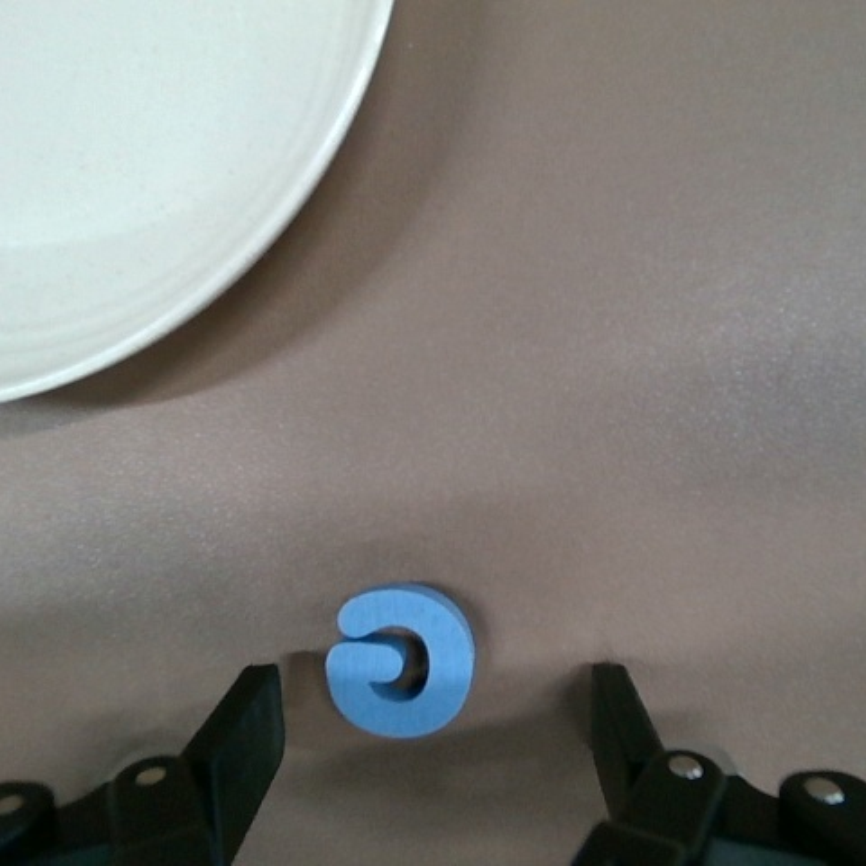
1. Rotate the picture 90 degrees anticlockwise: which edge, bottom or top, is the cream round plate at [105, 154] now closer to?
bottom
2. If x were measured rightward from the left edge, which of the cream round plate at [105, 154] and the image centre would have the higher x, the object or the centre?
the centre
